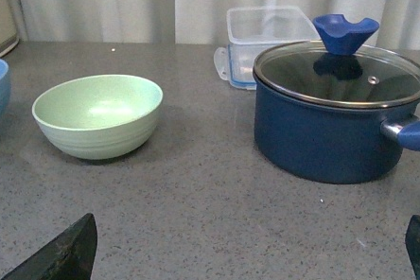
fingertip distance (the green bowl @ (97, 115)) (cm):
39
